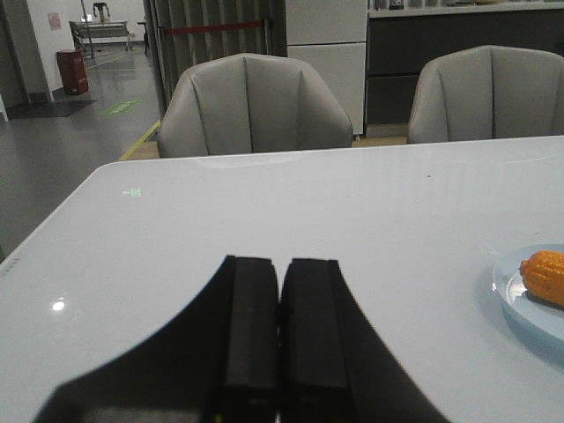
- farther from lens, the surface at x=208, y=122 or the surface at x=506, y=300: The surface at x=208, y=122.
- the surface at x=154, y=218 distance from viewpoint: 658 mm.
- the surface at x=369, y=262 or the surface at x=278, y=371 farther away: The surface at x=369, y=262.
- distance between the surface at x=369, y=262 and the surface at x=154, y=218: 333 mm.
